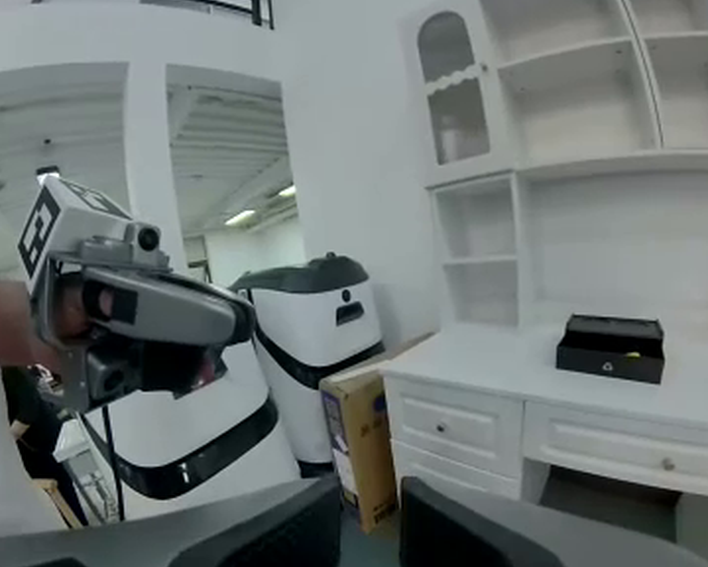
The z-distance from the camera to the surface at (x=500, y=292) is 1079 mm.
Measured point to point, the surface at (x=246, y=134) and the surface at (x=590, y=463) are 3655 mm apart.
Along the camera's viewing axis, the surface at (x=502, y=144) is 782 mm out.
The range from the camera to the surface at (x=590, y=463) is 417 mm.
